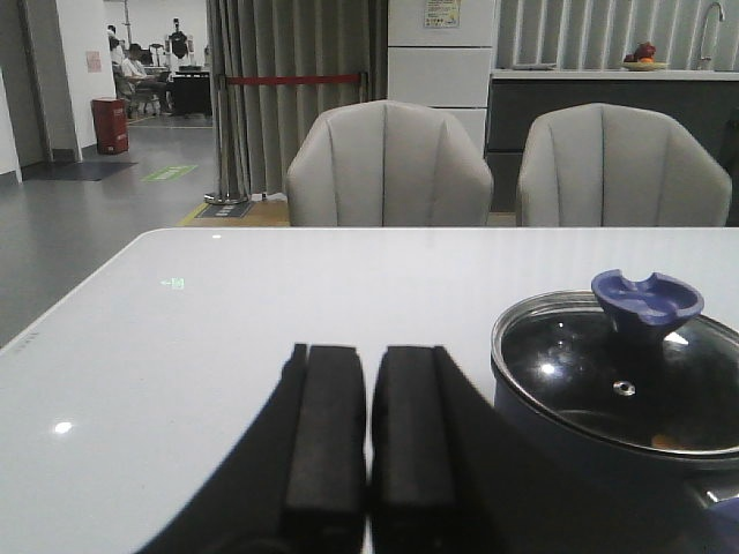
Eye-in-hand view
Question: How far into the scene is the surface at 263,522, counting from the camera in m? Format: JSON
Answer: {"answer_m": 0.066}

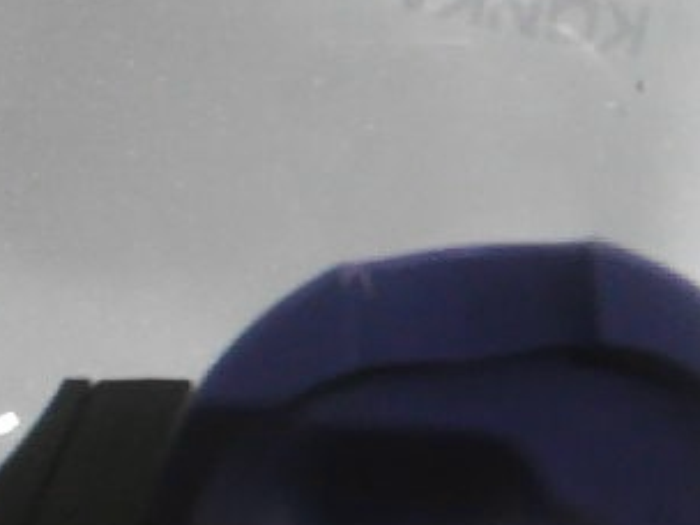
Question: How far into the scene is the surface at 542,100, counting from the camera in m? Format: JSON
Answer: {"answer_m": 0.149}

